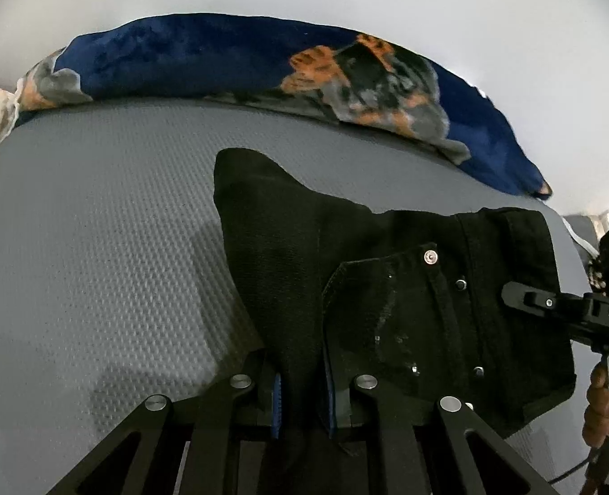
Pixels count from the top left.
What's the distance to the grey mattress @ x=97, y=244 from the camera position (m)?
0.171 metres

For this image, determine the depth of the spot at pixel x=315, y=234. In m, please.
0.138 metres

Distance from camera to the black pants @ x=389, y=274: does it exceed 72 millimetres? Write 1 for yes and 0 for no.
1

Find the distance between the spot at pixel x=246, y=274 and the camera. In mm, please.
117 millimetres

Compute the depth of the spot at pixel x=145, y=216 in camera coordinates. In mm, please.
195 millimetres

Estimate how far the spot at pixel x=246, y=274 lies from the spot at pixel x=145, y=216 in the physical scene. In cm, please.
13.4 centimetres

